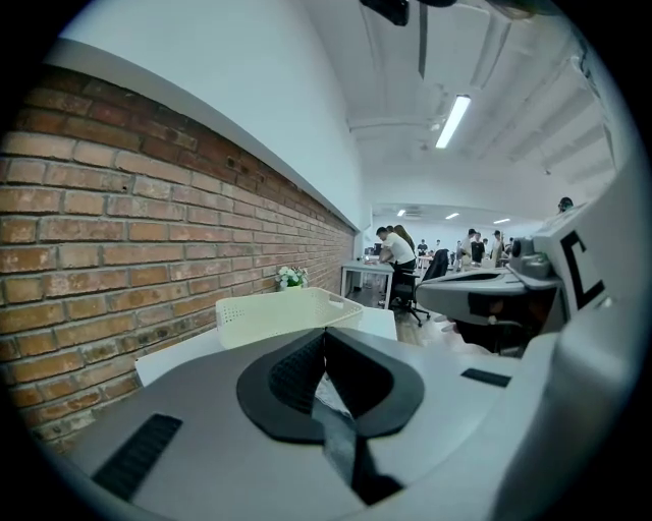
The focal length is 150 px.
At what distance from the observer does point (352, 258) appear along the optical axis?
339.6 centimetres

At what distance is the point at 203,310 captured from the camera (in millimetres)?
431

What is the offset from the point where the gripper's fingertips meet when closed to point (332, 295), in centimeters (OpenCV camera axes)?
(2.4, 8.2, 40.2)

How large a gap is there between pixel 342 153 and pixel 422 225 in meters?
3.857

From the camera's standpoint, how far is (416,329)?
1794 millimetres

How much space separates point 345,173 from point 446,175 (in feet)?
9.270

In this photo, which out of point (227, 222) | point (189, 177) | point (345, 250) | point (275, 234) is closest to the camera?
point (189, 177)

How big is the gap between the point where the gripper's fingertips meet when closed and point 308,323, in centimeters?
49.4

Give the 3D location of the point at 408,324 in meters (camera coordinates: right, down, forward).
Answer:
(1.223, 0.985, 1.942)

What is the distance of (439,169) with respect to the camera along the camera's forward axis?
8.787 feet

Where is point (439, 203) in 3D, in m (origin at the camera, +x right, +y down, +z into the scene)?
(2.637, -1.210, 2.884)

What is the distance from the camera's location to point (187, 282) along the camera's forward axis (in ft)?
1.257

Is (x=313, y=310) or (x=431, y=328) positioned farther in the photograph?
(x=431, y=328)

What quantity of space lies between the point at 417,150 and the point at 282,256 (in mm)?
3365

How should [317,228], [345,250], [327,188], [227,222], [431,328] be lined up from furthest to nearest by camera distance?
[345,250] > [431,328] > [317,228] > [327,188] > [227,222]

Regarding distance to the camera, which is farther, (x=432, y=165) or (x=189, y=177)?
(x=432, y=165)

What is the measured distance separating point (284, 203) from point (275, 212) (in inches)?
4.25

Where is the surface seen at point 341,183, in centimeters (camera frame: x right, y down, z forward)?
(19.5, -76.9, 152.4)

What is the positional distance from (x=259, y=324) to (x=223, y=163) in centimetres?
58.1

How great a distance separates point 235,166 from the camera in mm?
505

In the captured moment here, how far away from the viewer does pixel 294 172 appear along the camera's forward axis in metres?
0.700

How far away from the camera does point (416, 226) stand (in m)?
4.226

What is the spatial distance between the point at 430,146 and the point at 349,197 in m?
1.917

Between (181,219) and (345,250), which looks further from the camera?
(345,250)

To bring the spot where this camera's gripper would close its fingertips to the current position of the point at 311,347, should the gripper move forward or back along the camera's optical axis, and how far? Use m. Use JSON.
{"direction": "back", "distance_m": 0.021}

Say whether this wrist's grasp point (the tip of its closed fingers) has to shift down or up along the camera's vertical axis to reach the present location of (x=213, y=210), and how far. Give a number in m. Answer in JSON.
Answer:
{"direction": "up", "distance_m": 0.213}

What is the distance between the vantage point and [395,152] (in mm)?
2660
